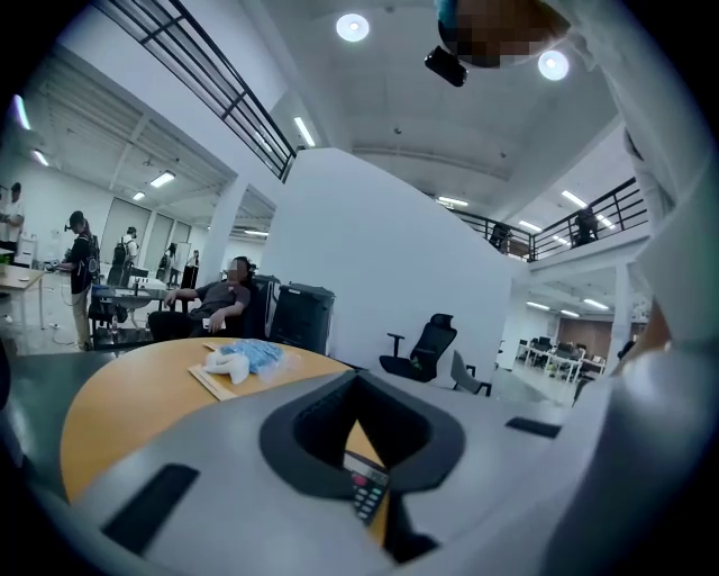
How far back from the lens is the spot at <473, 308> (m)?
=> 2.00 m.
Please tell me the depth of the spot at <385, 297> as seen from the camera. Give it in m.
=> 2.18 m.
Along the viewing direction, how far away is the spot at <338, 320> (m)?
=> 2.24 m.
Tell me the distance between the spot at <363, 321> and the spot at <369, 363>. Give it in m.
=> 0.58 m.
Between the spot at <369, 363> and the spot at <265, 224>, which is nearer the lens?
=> The spot at <369, 363>.
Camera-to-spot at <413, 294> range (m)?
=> 2.13 m.
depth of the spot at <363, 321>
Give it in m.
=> 2.20 m.
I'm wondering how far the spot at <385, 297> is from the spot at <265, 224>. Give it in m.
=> 3.98 m.
